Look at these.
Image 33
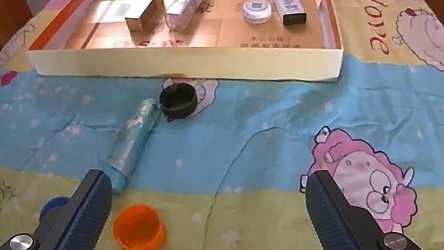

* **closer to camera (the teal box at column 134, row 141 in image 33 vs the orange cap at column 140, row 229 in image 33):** The orange cap.
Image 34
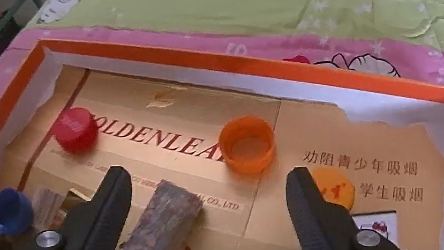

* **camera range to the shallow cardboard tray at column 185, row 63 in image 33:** 27.5 cm.
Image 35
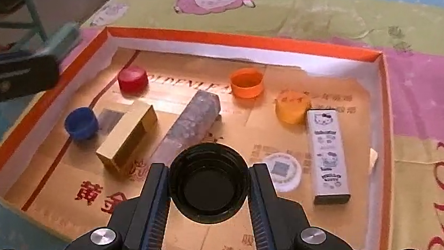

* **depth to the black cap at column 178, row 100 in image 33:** 26.5 cm.
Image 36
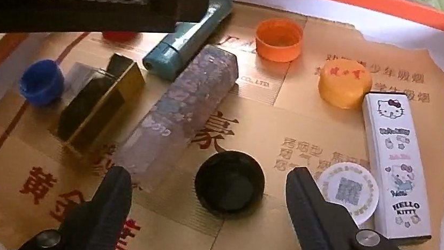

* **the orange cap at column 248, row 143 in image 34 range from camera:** 17.9 cm.
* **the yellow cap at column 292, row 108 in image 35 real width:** 2.9 cm.
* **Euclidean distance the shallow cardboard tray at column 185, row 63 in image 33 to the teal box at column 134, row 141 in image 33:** 8.1 cm.
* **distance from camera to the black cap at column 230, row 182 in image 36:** 14.1 cm.
